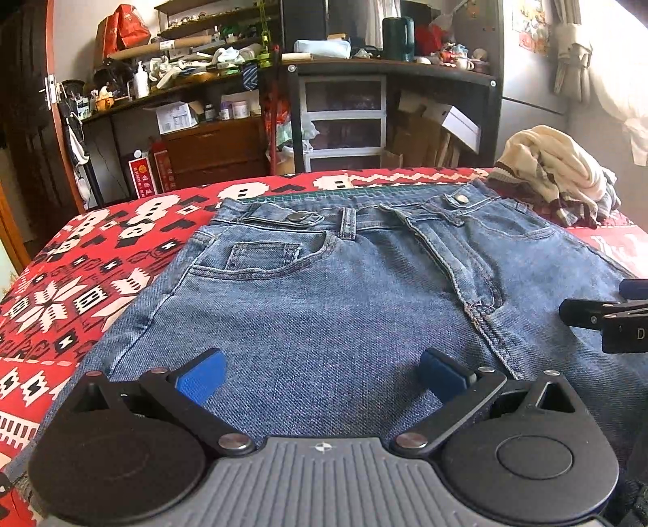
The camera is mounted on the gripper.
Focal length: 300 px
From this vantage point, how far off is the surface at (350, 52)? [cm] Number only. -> 102.4
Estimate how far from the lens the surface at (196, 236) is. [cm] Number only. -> 25.4
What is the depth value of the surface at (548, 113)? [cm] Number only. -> 105.5
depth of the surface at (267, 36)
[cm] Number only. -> 104.0
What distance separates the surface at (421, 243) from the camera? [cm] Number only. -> 23.0
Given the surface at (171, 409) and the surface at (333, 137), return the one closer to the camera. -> surface at (171, 409)
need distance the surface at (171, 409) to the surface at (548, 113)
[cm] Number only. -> 181.6
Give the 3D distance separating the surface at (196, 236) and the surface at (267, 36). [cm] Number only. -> 136.9
